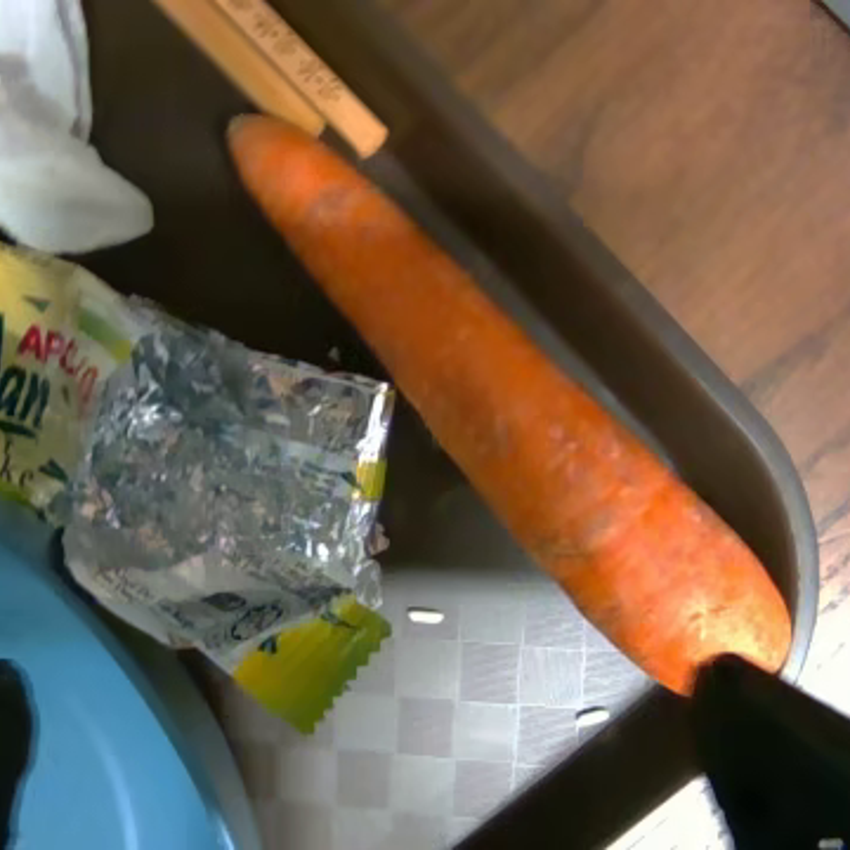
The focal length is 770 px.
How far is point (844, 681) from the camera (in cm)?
15.1
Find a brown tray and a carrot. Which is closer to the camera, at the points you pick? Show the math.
Brown tray: at (442, 744), depth ≈ 15.8 cm
Carrot: at (664, 579), depth ≈ 12.3 cm
Comparison: 12.3 < 15.8
Answer: carrot
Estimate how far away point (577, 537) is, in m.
0.13
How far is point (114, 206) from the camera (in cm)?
15.2
